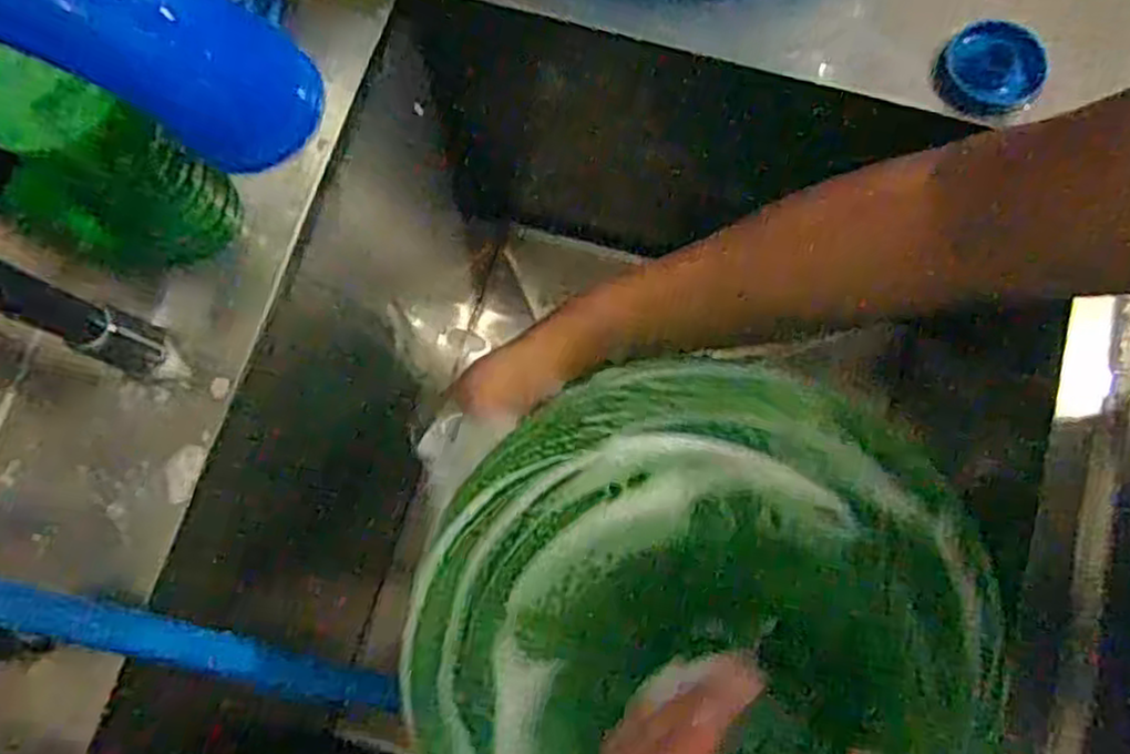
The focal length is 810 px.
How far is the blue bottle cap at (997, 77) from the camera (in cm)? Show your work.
Opposite edges: (932, 70), (1049, 70)
Physical size ≈ 6.7 cm
Apparent size = 1049 - 932 = 117 px
Distance from the camera = focal length * physical size / apparent size = 810 * 6.7 / 117 = 46.4 cm
